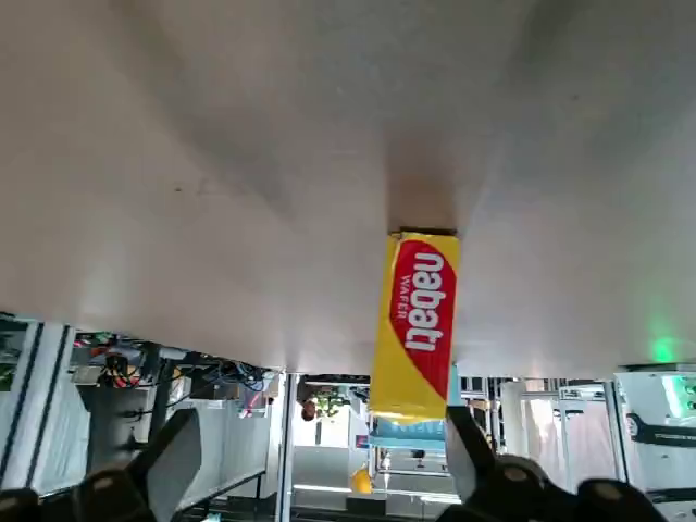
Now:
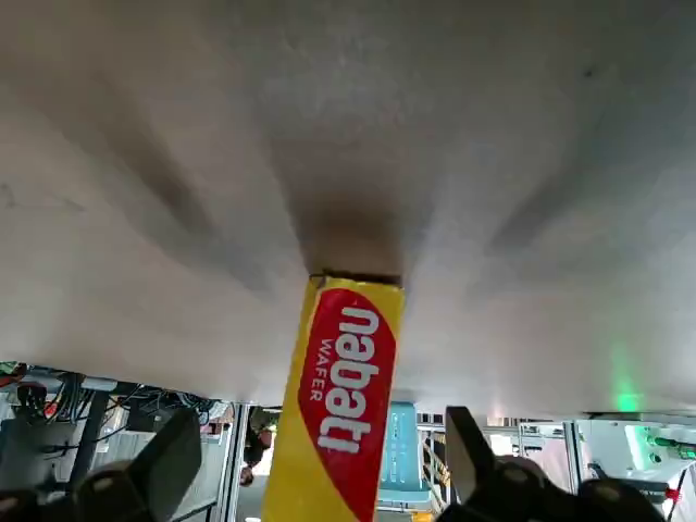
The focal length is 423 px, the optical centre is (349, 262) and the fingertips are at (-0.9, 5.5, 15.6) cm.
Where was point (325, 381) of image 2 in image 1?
[407, 304]
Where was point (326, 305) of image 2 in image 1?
[404, 251]
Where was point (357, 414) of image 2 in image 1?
[432, 325]
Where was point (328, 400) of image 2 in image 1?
[411, 317]
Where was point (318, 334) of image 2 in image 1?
[399, 272]
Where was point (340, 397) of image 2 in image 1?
[419, 315]
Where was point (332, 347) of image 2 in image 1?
[410, 281]
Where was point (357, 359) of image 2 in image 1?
[429, 288]
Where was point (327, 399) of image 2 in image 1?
[409, 316]
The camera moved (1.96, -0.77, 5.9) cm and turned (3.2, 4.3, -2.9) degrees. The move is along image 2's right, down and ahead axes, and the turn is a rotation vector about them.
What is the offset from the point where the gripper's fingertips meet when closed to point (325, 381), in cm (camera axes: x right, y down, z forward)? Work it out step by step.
Match in image 1: (407, 304)
Lens distortion: small
Without the rotation = (407, 304) rotated by (-3.2, -4.3, 2.9) degrees = (372, 330)
Shift in y = 330 - 381 = -51 px
Pixels from centre = 330 - 262 = 68 px
Depth = (focal length · move down - pixels from centre · move ahead) / shift = (423 · (-0.77) - 68 · 5.9) / (-51) = (-325.71 - 401.2) / (-51) = -726.91 / (-51) = 14.3 cm
Right of the camera = (x - centre x) · depth / focal length = (325 - 349) · 14.3 / 423 = -0.8 cm
Down from the camera = (y - centre y) · depth / focal length = (381 - 262) · 14.3 / 423 = 4.0 cm
From the fingertips = (right, down, depth) - fingertips = (-0.8, 4.0, 14.3) - (-0.9, 5.5, 15.6) = (0.1, -1.5, -1.3) cm
Between the fingers? maybe
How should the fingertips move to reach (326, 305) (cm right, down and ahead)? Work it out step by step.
Match in image 1: (404, 251)
Lens distortion: small
Without the rotation = (404, 251) rotated by (-3.2, -4.3, 2.9) degrees = (372, 277)
Shift in x = 372 - 326 = 46 px
Pixels from centre = 372 - 349 = 23 px
Depth = (focal length · move right - pixels from centre · move ahead) / shift = (423 · 1.96 - 23 · 5.9) / 46 = (829.08 - 135.7) / 46 = 693.38 / 46 = 15.1 cm
Right of the camera = (x - centre x) · depth / focal length = (326 - 349) · 15.1 / 423 = -0.8 cm
Down from the camera = (y - centre y) · depth / focal length = (305 - 262) · 15.1 / 423 = 1.5 cm
From the fingertips = (right, down, depth) - fingertips = (-0.8, 1.5, 15.1) - (-0.9, 5.5, 15.6) = (0.1, -4.0, -0.5) cm
Between the fingers? no
